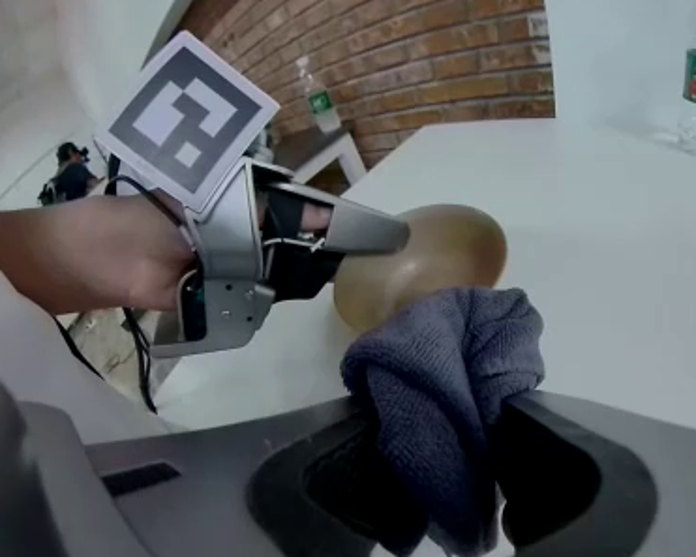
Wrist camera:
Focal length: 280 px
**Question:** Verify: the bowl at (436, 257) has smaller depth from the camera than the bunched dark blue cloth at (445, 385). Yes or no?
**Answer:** no

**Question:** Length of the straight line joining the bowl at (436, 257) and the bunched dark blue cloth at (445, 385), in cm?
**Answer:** 13.7 cm

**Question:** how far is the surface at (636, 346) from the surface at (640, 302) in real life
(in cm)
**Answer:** 3.3 cm

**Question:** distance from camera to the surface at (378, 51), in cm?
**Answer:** 58.7 cm

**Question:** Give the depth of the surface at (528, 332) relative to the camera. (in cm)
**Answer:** 9.4 cm

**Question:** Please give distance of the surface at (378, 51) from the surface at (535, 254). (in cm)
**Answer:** 68.7 cm

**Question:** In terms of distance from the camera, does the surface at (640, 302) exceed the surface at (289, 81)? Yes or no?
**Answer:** no

